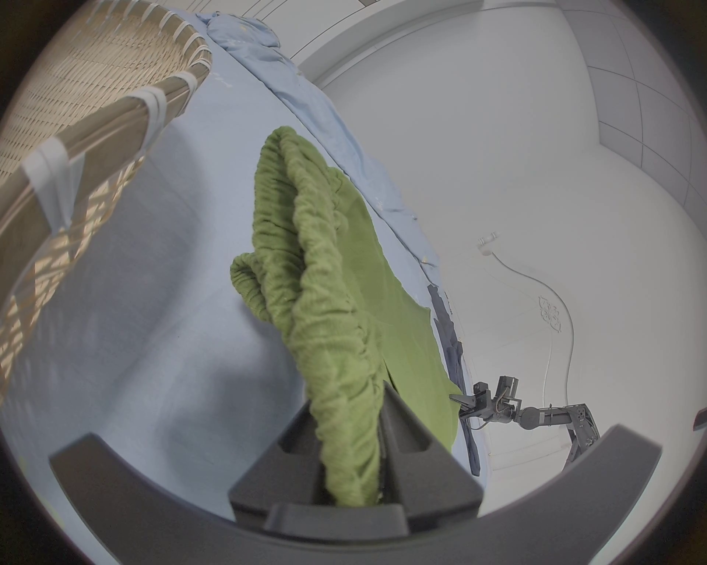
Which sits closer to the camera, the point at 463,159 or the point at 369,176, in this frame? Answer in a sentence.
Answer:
That would be the point at 369,176.
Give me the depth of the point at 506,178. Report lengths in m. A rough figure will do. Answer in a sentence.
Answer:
I'd estimate 1.3 metres.
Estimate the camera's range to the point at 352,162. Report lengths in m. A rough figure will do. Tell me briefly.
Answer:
Depth: 0.5 metres.
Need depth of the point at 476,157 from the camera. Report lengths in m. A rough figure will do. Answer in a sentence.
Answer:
I'd say 1.3 metres.
